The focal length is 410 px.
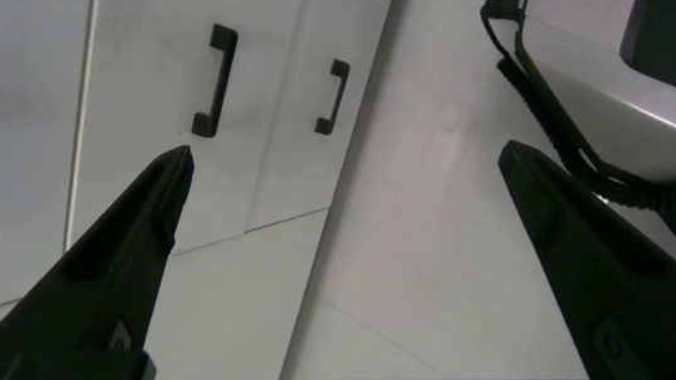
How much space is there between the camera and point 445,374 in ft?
2.437

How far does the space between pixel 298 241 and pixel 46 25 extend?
0.418m

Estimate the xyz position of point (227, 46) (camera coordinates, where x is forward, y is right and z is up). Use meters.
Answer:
(0.363, -0.101, 0.130)

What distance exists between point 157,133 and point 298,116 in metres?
0.188

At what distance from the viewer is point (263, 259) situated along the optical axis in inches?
21.73

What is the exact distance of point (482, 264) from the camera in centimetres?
68.7

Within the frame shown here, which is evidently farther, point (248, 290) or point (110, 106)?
point (248, 290)

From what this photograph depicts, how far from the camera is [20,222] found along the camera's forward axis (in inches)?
11.33

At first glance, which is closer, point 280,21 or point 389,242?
point 280,21

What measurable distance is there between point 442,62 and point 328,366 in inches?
25.07

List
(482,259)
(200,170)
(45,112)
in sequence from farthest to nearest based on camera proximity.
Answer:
(482,259) → (200,170) → (45,112)

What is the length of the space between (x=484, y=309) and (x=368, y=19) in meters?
0.497

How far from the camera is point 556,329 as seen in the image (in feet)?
2.164

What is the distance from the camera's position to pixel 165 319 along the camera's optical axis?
1.444ft

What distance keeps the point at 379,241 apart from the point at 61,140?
57.3 centimetres

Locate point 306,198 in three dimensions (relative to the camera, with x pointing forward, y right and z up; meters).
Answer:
(0.578, -0.046, -0.013)

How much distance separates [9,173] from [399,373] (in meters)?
0.715

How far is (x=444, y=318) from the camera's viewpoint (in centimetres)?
72.6

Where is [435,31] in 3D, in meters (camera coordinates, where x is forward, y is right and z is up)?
(0.687, 0.164, 0.267)

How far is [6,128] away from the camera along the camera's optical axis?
0.259 m

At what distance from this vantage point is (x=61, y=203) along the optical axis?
30.6 cm

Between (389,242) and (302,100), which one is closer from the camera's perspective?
(302,100)

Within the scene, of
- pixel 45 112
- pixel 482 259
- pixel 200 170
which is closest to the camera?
pixel 45 112
